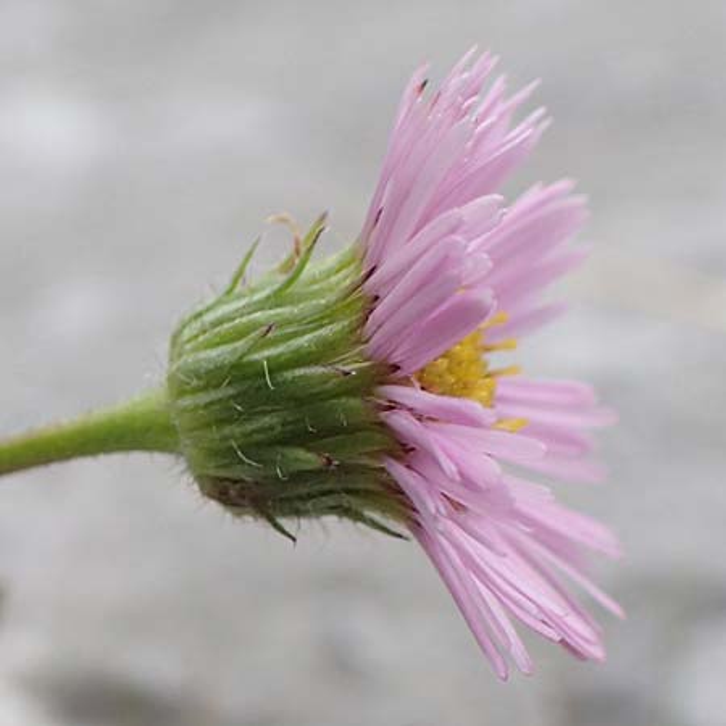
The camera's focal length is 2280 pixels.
Question: Tell me how wide the green flower bud base at (284, 396) is. In centimetres, please. Tell me briefly.
Answer: Somewhere near 1.1 centimeters.

Question: Measure longest side of the pink flower at (447, 368). In centimetres, please. Tell me briefly.
Answer: close to 2.5 centimeters

